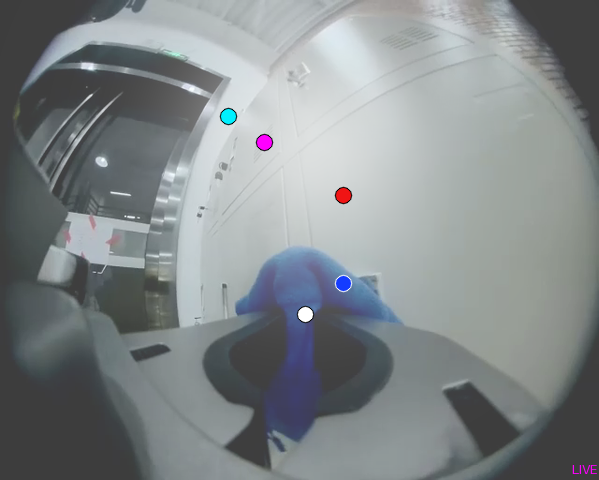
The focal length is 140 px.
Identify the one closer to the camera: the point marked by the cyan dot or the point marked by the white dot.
the point marked by the white dot
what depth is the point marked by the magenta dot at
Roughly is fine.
234 millimeters
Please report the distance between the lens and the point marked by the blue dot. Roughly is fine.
89 millimeters
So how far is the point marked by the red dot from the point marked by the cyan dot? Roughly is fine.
1412 millimeters
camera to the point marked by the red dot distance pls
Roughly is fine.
111 millimeters
